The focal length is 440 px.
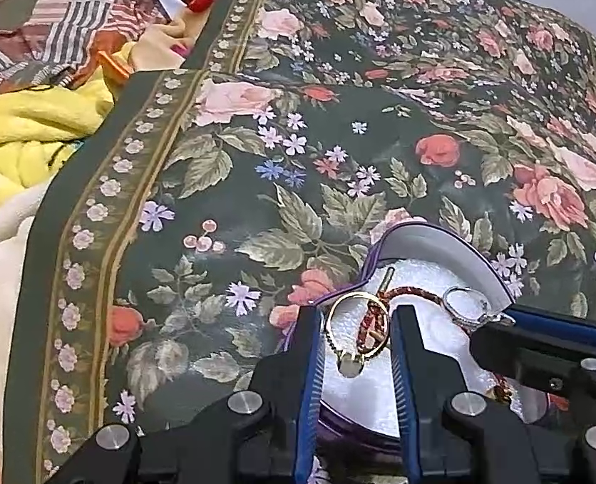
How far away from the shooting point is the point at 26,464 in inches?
5.84

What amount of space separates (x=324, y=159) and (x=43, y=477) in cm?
22.0

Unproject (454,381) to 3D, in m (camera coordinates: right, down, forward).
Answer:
(0.032, 0.030, 0.086)

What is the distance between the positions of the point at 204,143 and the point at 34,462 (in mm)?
183

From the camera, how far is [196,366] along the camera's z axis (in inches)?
6.32

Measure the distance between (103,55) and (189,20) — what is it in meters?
0.301

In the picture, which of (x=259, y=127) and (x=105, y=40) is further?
(x=105, y=40)

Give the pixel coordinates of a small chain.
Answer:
[373,324]

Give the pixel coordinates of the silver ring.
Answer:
[463,303]

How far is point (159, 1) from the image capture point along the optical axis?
75.6cm

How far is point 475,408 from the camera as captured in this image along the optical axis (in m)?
0.074

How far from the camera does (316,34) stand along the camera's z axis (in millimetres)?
462

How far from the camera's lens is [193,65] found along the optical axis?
0.418 meters

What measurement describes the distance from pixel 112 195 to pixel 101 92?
0.215 metres

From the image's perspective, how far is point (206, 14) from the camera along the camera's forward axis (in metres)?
0.544

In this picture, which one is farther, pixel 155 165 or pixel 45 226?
pixel 155 165

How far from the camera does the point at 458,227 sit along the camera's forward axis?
21.8cm

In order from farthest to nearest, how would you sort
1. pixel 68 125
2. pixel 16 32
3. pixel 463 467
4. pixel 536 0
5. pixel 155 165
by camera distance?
pixel 536 0 > pixel 16 32 > pixel 68 125 > pixel 155 165 > pixel 463 467

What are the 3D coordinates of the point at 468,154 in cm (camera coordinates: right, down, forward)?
(10.2, -5.2, 24.6)
